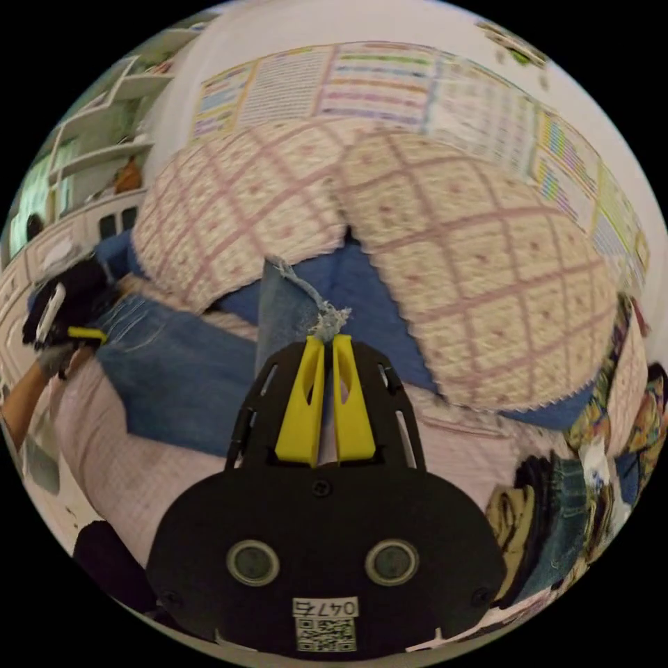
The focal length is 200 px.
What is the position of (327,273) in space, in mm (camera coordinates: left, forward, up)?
(20, 623, 216)

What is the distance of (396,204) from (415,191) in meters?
0.07

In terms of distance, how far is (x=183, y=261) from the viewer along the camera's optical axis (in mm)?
613

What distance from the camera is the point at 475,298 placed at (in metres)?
0.44

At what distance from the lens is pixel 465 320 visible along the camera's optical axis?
0.46 m

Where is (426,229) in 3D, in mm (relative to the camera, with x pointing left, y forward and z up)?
(-255, 452, 298)

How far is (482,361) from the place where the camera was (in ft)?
1.53

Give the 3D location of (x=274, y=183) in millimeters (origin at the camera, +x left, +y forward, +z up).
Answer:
(194, 509, 511)

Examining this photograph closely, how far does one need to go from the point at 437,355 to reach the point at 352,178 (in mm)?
591

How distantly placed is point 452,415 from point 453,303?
1.246 ft

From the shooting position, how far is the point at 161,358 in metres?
0.49

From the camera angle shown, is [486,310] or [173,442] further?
[486,310]

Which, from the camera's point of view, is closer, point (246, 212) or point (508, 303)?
point (508, 303)

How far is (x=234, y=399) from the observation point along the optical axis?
1.557 ft

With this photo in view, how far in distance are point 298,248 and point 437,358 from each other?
53.0 centimetres

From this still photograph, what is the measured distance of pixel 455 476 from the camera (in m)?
0.41

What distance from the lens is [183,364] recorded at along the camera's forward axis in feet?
1.66

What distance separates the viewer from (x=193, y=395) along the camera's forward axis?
445 millimetres

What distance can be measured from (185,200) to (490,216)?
3.626 ft

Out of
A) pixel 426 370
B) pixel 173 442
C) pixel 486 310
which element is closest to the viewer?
pixel 173 442

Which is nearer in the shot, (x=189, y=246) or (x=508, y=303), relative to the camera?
(x=508, y=303)

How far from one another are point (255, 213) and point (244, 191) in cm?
11.1

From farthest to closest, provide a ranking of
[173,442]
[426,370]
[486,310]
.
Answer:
[426,370], [486,310], [173,442]
